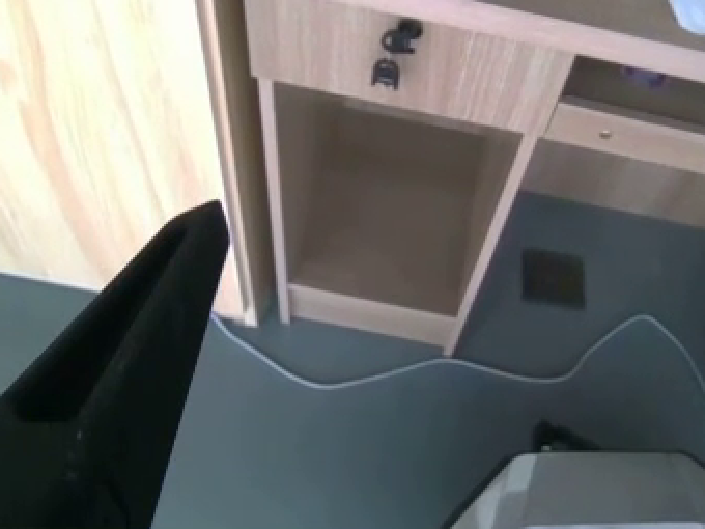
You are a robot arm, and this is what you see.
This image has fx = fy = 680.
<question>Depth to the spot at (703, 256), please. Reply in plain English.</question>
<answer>I'd say 117.0 cm.</answer>
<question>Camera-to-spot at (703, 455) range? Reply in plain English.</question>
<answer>Looks like 99.6 cm.</answer>
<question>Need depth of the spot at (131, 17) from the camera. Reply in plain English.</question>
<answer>Estimated at 59.4 cm.</answer>
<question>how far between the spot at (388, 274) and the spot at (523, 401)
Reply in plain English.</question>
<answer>Somewhere around 28.7 cm.</answer>
